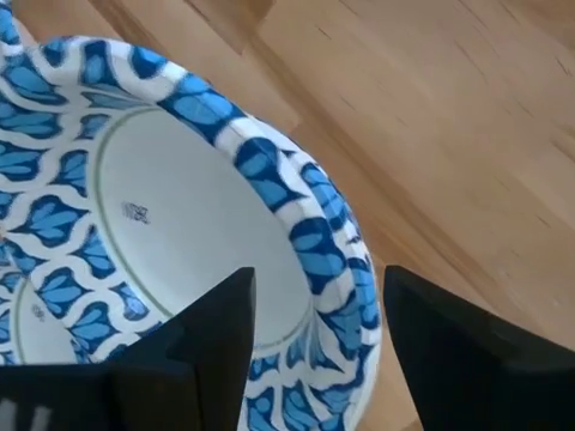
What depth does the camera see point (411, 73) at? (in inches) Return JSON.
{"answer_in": 6.5}
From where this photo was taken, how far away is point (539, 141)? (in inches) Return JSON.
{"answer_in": 5.9}
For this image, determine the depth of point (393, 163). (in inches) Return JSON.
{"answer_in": 6.9}
